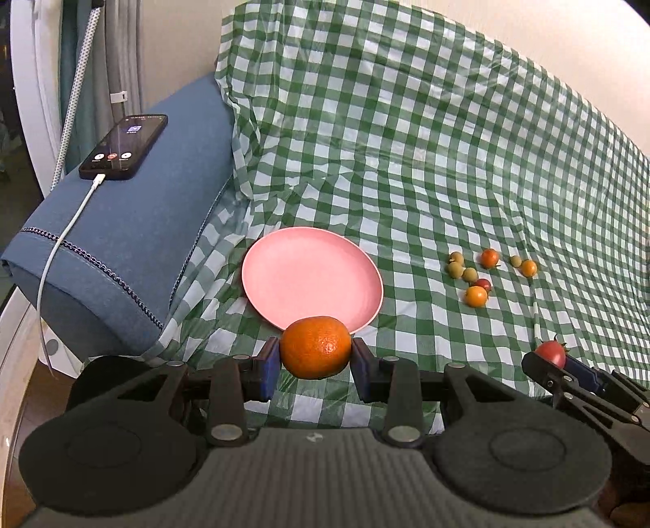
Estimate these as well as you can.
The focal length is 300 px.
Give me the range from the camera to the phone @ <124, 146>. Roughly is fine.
From where the picture was taken, the phone @ <124, 146> is about 292 millimeters away.
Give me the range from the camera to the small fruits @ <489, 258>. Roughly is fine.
From where the picture was taken, the small fruits @ <489, 258> is about 530 millimeters away.
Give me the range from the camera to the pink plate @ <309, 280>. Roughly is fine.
From where the picture was taken, the pink plate @ <309, 280> is about 433 millimeters away.
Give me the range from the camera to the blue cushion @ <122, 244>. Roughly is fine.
From where the picture was taken, the blue cushion @ <122, 244> is about 243 millimeters away.
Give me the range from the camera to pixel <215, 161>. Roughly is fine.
From where the picture was taken, pixel <215, 161> is about 426 millimeters away.
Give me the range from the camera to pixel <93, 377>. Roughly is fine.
From where the picture was taken, pixel <93, 377> is about 219 millimeters away.
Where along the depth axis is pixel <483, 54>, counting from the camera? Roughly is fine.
The estimated depth of pixel <483, 54> from the camera is 541 millimeters.
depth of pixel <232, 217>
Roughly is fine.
Pixel <232, 217> appears at a camera distance of 467 millimeters.
